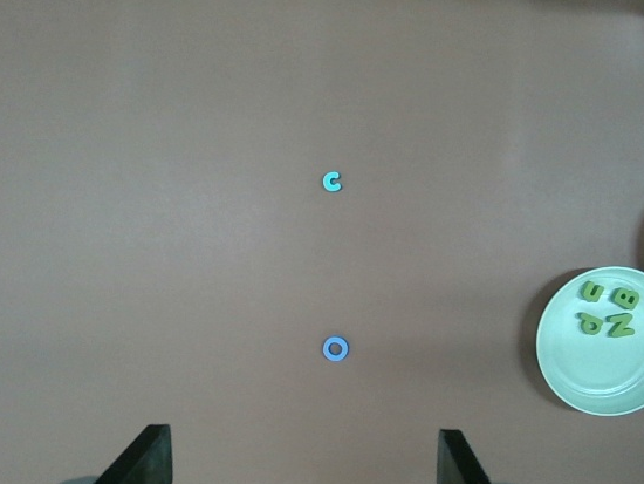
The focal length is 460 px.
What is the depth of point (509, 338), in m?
0.617
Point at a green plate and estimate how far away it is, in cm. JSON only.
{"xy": [602, 374], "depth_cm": 61.6}
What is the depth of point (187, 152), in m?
0.597
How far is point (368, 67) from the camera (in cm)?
59.1
